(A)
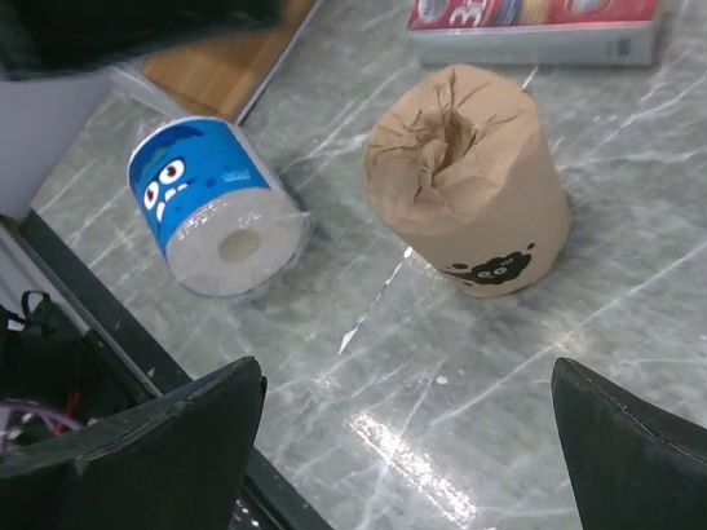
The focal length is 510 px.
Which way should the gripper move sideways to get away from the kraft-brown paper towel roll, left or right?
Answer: left
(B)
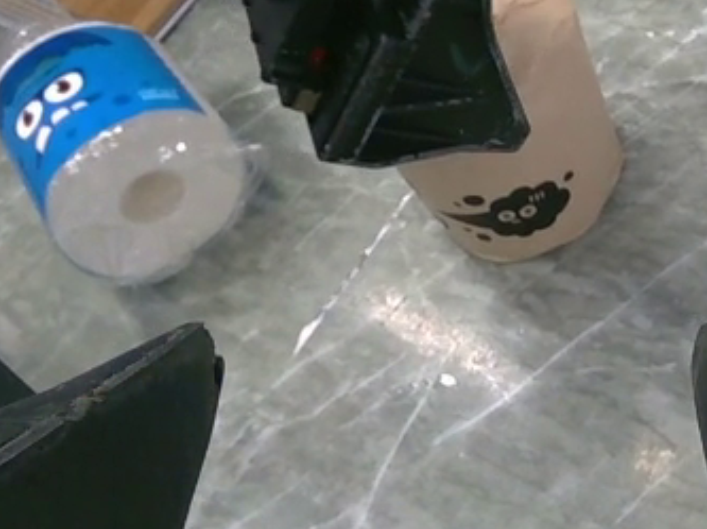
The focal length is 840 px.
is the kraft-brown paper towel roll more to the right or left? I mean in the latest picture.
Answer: right
